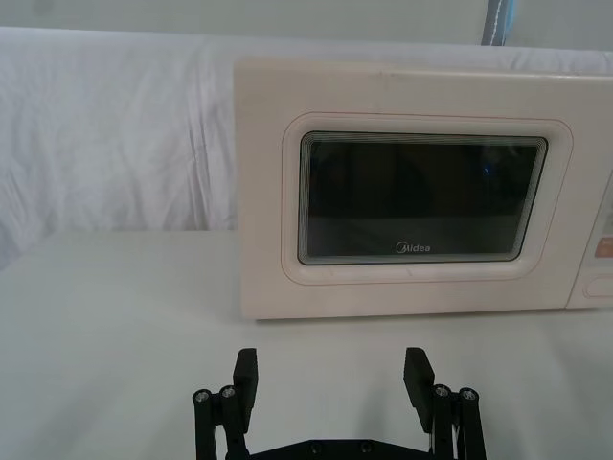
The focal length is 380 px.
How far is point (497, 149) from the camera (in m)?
0.34
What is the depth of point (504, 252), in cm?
39.0
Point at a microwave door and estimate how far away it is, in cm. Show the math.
Position in the image: (421, 192)
Edge pixels: (299, 197), (533, 203)
Size in the image = √((533 − 299)² + (203 − 197)²) = 234 px
True size ≈ 22.9 cm
Distance = focal length × true size / size in the image = 380 × 22.9 / 234 = 37.2 cm
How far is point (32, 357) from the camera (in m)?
0.35
